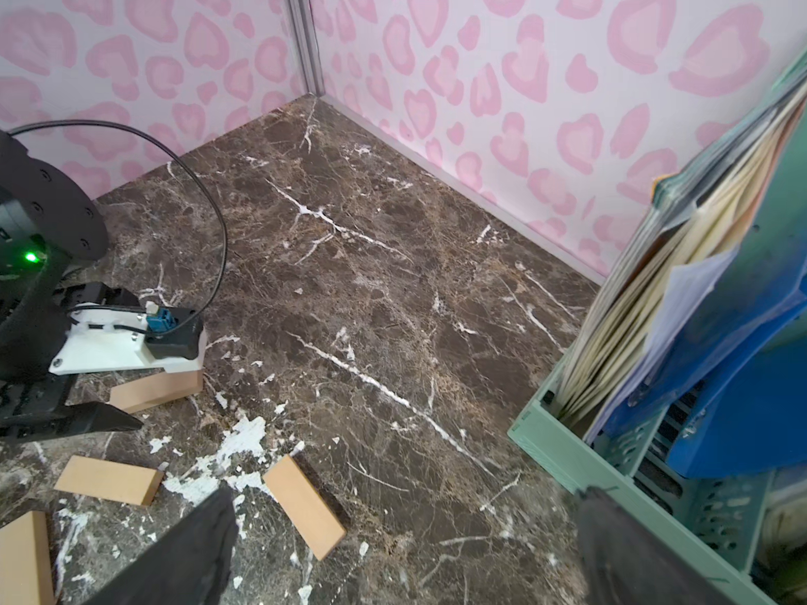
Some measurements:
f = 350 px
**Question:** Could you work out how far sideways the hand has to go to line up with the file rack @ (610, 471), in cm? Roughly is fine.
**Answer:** Lining my fingers up with the file rack @ (610, 471) takes a sideways move of 15 cm to the right.

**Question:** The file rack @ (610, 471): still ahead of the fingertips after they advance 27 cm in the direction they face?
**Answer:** No

